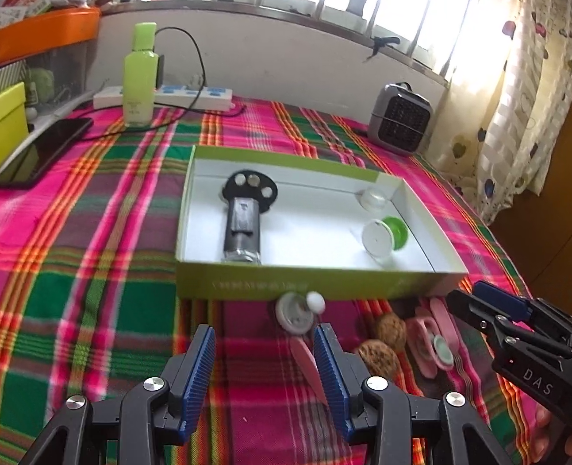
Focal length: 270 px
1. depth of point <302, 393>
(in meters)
~0.134 meters.
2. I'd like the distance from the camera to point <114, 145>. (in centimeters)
~27.5 centimeters.
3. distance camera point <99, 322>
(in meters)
~0.129 meters.
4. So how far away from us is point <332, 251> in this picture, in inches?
~9.0 inches.
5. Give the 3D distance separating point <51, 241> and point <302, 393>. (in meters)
~0.216 meters.
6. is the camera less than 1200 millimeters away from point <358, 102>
Yep.
